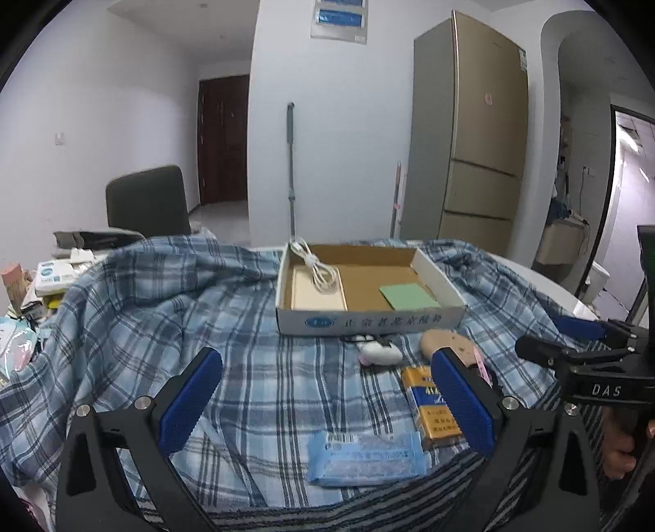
**Question:** In terms of distance from the camera, by what margin does the spot at pixel (x=357, y=341) exceed the blue tissue pack near (x=364, y=458) (centimetres)? Number only.
**Answer:** 13.8

**Question:** In terms of distance from the camera, by what margin does the spot at pixel (x=444, y=258) exceed the spot at pixel (x=392, y=420) (centimetres)? Number only.
**Answer:** 27.8

**Question:** In terms of distance from the camera, by what margin does the spot at pixel (x=498, y=191) exceed the spot at pixel (x=440, y=338) (centimetres)? Number only.
**Answer:** 75.9

**Question:** In terms of distance from the camera, by what margin does the spot at pixel (x=232, y=191) exceed the spot at pixel (x=341, y=125) (centimetres)? Number only.
**Answer:** 247.4

**Question:** If you measured straight from the blue tissue pack near (x=364, y=458) to the spot at pixel (x=440, y=338) with a ruler, what would you get (centimetres)? Number only.
**Answer:** 16.8

**Question:** Work out how far the spot at pixel (x=444, y=258) is from the spot at pixel (x=392, y=420). Use centimetres. Number only.
**Answer:** 36.9

